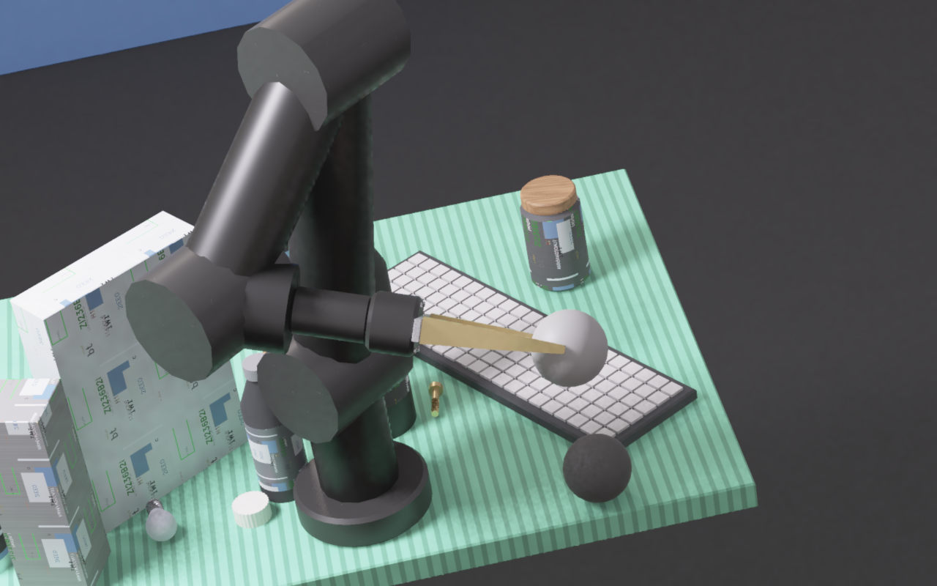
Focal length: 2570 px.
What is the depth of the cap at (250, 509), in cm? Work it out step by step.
Real size ~ 3.7 cm
Edges: (233, 514), (270, 505)
Size in the image = sqrt((270 - 233)**2 + (514 - 505)**2) = 38 px
Depth = focal length * real size / size in the image = 2570 * 3.7 / 38 = 250.2 cm
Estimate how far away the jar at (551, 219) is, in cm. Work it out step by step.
Real size ~ 12.6 cm
Edges: (545, 176), (563, 291)
Size in the image = sqrt((563 - 545)**2 + (291 - 176)**2) = 116 px
Depth = focal length * real size / size in the image = 2570 * 12.6 / 116 = 279.2 cm
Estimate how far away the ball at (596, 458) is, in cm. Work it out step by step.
Real size ~ 6.6 cm
Edges: (596, 434), (596, 502)
Size in the image = 502 - 434 = 68 px
Depth = focal length * real size / size in the image = 2570 * 6.6 / 68 = 249.4 cm
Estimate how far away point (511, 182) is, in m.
4.338
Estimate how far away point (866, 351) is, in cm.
379.3
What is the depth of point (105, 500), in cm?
254.6
